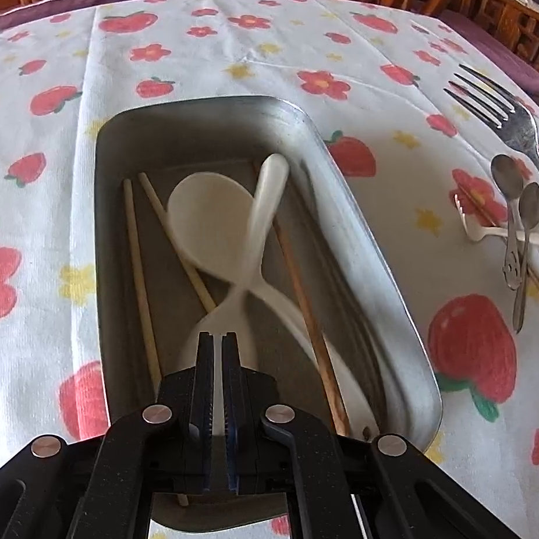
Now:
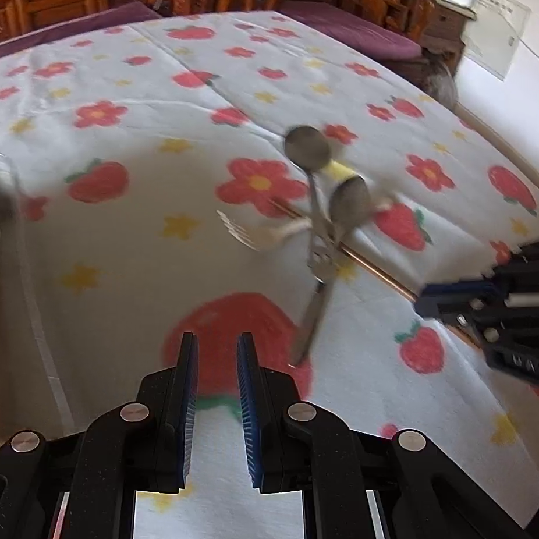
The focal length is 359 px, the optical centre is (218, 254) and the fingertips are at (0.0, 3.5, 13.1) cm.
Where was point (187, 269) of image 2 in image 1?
[440, 264]
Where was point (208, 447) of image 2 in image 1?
[456, 423]
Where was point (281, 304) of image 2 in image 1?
[500, 310]
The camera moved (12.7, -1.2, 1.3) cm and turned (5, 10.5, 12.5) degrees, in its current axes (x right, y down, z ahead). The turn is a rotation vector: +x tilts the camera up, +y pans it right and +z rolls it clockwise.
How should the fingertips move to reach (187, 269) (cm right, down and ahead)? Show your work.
Same point in image 1: (440, 264)
Lens distortion: too large to triangulate
Estimated depth ≈ 21.7 cm
Right of the camera = (x − centre x) × depth ÷ focal length = (187 − 218) × 21.7 ÷ 359 = -1.9 cm
Down from the camera = (y − centre y) × depth ÷ focal length = (269 − 254) × 21.7 ÷ 359 = 0.9 cm
From the fingertips = (right, down, depth) − fingertips = (-1.9, 0.9, 21.7) − (0.0, 3.5, 13.1) = (-1.9, -2.6, 8.6) cm
Is that point where the fingertips would close? no
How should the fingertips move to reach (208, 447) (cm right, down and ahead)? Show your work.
Same point in image 1: (456, 423)
Lens distortion: too large to triangulate
Estimated depth ≈ 15.5 cm
Right of the camera ≈ -0.5 cm
Down from the camera ≈ 9.3 cm
From the fingertips = (right, down, depth) − fingertips = (-0.5, 9.3, 15.5) − (0.0, 3.5, 13.1) = (-0.5, 5.8, 2.4) cm
Is that point where the fingertips would close? no
